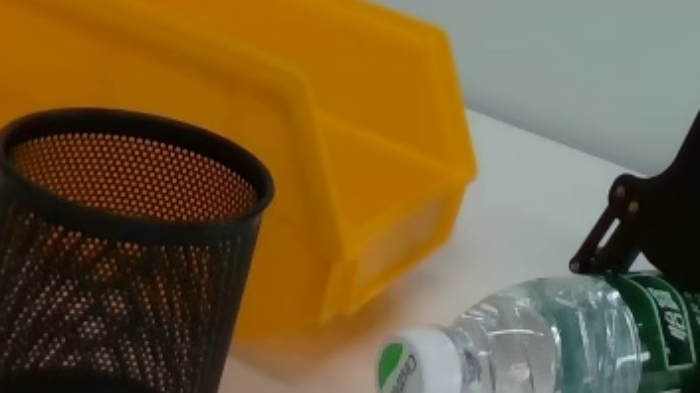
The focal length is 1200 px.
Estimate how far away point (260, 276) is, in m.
0.470
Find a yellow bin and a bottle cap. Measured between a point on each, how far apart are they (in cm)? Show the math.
Yellow bin: pixel (72, 12), depth ≈ 47.4 cm
Bottle cap: pixel (419, 364), depth ≈ 43.5 cm
Difference across the image ≈ 18.7 cm
Depth difference = 47.4 − 43.5 = 3.9 cm
Straight-line distance = √(difference across the image² + depth difference²) = √(18.7² + 3.9²) = 19.1 cm
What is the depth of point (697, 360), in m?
0.484
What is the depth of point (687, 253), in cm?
50.2
